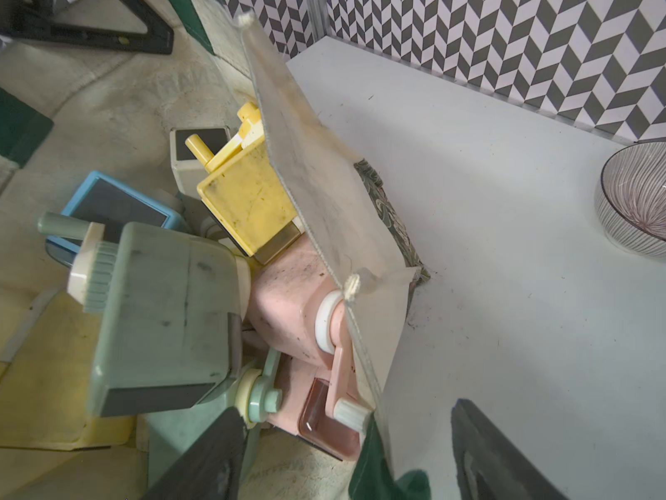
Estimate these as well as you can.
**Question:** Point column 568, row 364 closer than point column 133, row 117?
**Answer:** nope

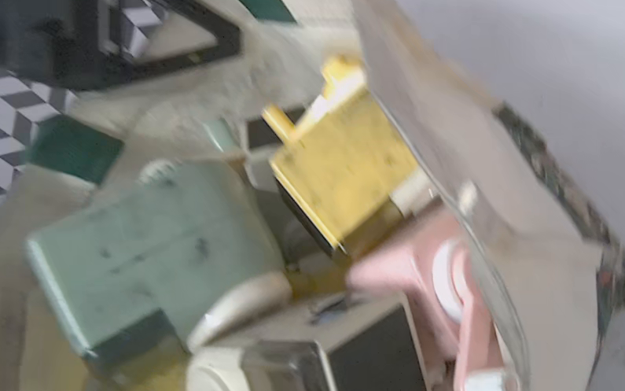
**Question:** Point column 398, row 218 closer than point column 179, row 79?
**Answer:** yep

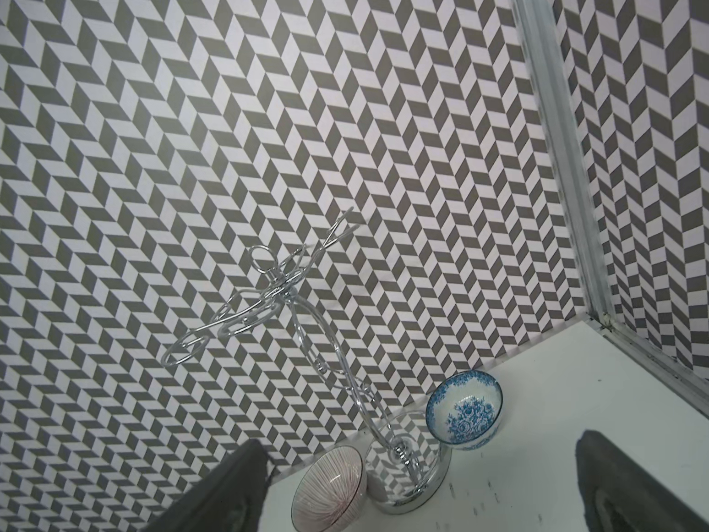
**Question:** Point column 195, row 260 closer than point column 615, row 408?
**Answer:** nope

